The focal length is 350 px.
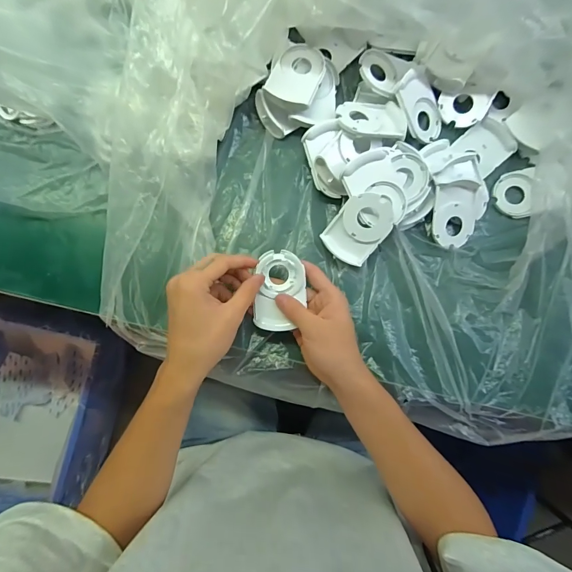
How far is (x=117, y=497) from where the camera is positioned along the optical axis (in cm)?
32.3

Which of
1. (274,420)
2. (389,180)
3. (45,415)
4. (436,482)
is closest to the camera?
(436,482)

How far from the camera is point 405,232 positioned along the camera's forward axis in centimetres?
43.9

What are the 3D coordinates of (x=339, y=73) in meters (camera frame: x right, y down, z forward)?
(0.068, -0.268, 0.452)

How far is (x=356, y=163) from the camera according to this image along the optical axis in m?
0.388

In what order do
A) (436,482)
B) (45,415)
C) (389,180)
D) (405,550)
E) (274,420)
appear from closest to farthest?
(405,550), (436,482), (389,180), (274,420), (45,415)

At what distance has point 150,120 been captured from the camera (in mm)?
358

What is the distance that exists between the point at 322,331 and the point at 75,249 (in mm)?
307

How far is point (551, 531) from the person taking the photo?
1151 mm

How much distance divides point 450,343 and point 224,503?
30.4 centimetres

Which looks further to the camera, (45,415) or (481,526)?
(45,415)

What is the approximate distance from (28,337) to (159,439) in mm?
1122

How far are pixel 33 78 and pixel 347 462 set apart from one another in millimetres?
595

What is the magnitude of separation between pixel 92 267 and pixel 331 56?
0.395 metres

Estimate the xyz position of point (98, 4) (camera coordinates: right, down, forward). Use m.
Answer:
(-0.219, -0.329, 0.417)

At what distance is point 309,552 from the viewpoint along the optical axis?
0.996 ft

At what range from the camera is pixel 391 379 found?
397 millimetres

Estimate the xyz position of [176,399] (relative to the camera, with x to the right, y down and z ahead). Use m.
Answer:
(-0.101, 0.104, 0.321)

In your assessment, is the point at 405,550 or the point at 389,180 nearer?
the point at 405,550

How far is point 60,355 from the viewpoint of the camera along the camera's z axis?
3.852 ft

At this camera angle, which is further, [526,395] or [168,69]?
[526,395]

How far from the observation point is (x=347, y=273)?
0.411 metres

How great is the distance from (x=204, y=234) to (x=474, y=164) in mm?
335
